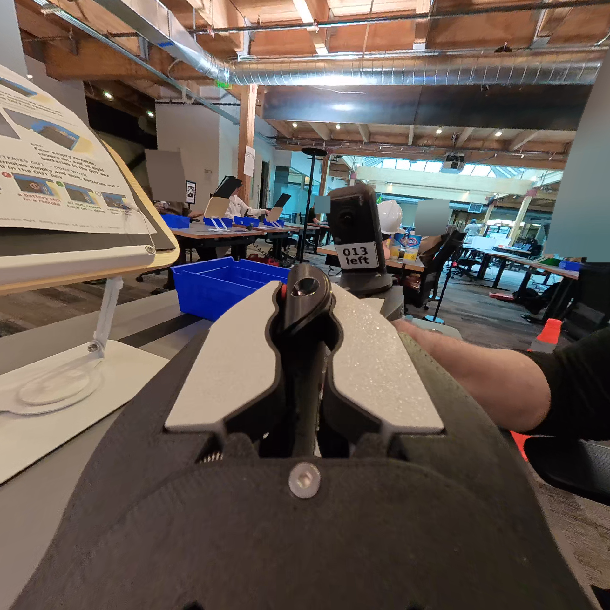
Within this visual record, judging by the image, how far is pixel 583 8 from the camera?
2.586 meters

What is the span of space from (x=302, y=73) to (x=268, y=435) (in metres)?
4.469

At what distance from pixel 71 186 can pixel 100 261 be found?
112 millimetres

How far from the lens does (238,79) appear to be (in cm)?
368.2

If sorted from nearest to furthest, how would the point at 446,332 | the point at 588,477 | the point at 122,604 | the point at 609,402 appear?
the point at 122,604 < the point at 609,402 < the point at 588,477 < the point at 446,332

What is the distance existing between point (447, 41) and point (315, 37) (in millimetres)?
1597

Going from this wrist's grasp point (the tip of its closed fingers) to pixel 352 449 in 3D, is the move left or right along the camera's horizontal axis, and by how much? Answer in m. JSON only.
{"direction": "right", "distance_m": 0.025}

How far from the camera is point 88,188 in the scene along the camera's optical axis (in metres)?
0.320

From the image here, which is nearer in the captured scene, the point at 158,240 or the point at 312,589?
the point at 312,589

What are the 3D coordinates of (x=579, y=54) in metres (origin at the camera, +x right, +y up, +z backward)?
(2.698, 2.455, -2.511)

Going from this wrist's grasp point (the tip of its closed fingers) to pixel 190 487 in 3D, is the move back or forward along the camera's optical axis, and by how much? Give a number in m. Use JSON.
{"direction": "back", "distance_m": 0.095}

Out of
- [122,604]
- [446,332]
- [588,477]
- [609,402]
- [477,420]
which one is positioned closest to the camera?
[122,604]

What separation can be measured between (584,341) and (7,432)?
0.640 meters

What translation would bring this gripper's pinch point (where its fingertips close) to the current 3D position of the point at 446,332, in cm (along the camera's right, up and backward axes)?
(37.7, -8.3, -53.9)

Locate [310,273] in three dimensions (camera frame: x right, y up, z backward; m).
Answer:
(0.003, 0.014, -0.111)

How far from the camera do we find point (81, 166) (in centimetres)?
32.5

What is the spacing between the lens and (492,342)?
2655mm

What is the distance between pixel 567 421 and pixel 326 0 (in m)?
4.710

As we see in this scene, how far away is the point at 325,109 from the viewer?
3944mm

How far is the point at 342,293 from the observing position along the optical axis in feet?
0.373

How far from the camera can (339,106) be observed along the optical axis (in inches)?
152.02

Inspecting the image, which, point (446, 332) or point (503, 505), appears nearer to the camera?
point (503, 505)

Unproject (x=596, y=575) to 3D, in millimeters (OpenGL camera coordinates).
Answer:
(976, -907, -858)

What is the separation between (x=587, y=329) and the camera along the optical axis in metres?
1.956

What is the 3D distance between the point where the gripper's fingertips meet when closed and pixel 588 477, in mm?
418

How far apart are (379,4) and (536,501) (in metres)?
4.718
